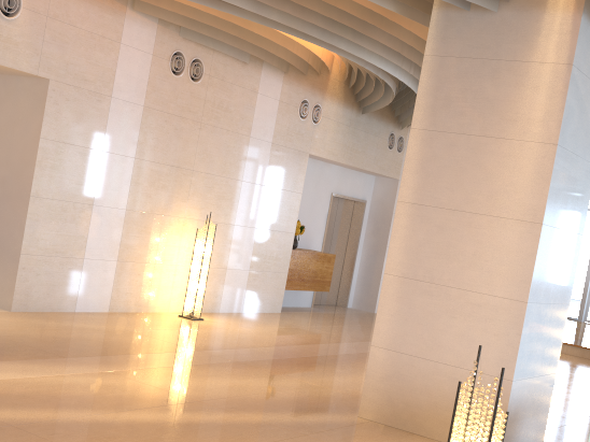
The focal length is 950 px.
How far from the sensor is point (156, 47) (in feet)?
38.7

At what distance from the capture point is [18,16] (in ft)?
32.4

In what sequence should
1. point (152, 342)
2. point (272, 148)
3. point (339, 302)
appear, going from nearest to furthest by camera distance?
point (152, 342) < point (272, 148) < point (339, 302)

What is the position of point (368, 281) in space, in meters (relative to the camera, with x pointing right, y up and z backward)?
(1.42, -1.17, -18.49)

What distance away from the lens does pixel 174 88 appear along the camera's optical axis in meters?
12.2

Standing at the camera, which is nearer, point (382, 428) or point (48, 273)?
point (382, 428)

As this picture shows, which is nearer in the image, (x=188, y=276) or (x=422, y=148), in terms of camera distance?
(x=422, y=148)

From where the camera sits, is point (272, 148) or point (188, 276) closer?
point (188, 276)

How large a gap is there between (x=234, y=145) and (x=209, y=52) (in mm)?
1462

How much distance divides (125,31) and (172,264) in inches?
126

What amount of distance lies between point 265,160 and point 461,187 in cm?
670

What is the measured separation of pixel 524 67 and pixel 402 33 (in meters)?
3.34

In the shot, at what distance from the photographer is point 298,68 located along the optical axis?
1430 cm

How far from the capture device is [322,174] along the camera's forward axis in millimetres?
16833

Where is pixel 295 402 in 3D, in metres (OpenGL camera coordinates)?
(0.00, -1.58, -8.27)

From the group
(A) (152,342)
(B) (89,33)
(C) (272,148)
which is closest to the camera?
(A) (152,342)

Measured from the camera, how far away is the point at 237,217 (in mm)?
13896

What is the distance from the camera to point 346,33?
10.4m

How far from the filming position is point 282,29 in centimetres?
1022

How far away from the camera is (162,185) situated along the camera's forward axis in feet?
40.4

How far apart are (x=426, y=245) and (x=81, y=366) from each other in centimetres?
312

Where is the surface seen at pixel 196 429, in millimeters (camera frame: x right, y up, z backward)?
(-694, -1471, -6663)

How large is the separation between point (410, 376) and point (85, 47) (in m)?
5.46
